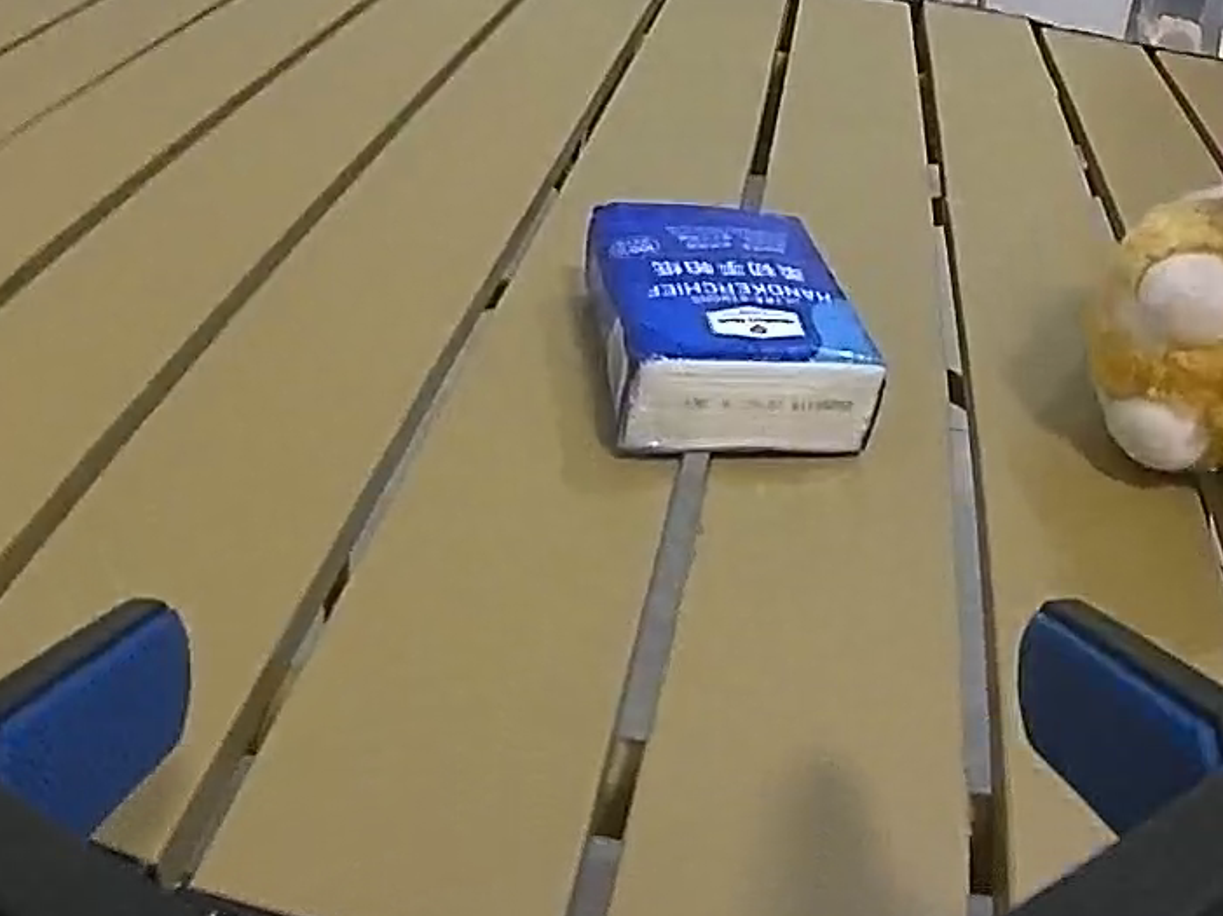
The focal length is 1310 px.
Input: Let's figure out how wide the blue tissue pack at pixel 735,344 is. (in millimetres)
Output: 58 millimetres.
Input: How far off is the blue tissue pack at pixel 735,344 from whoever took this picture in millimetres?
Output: 266 millimetres.
